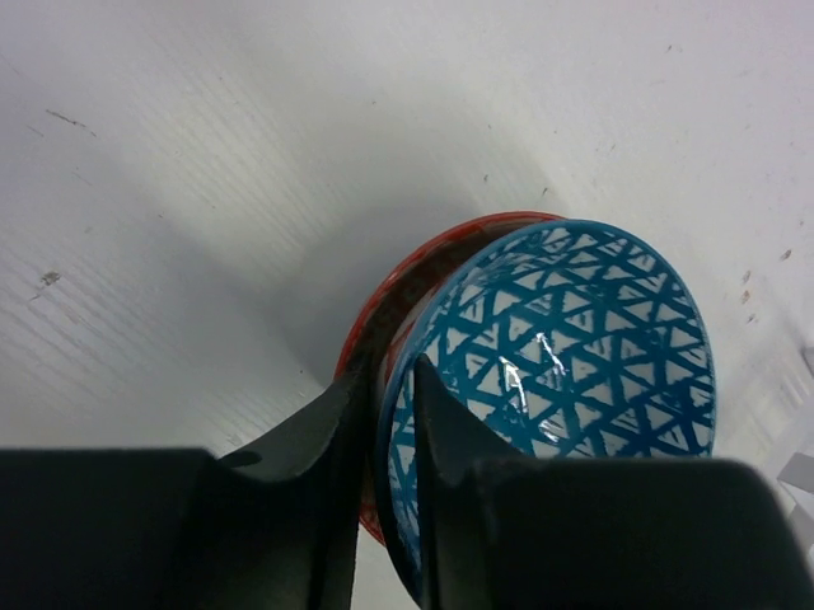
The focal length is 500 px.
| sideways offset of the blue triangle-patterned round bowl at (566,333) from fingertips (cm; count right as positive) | 6 |
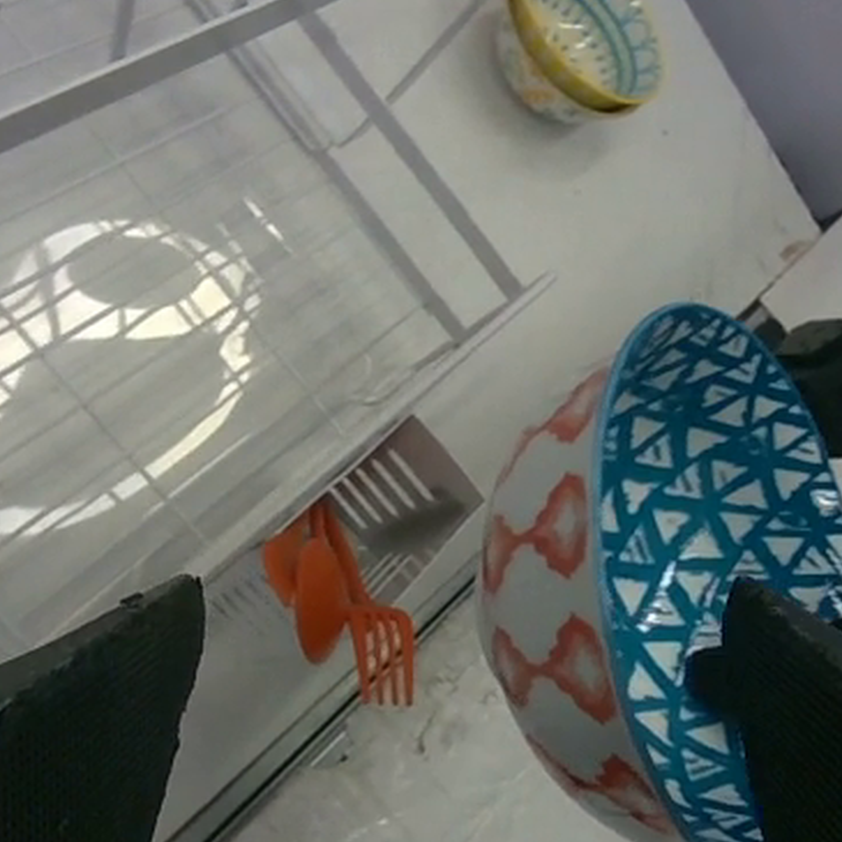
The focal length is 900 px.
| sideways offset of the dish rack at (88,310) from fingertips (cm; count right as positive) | -18 |
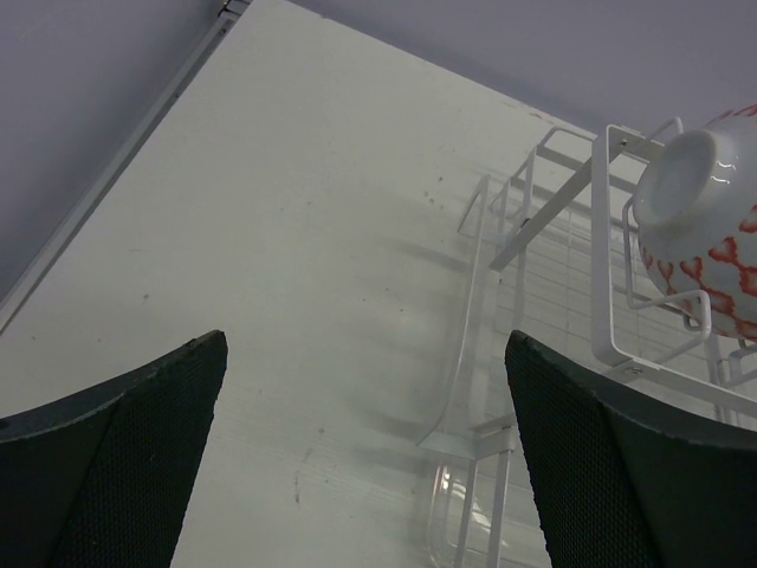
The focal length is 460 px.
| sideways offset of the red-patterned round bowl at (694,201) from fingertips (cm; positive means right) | 14 |
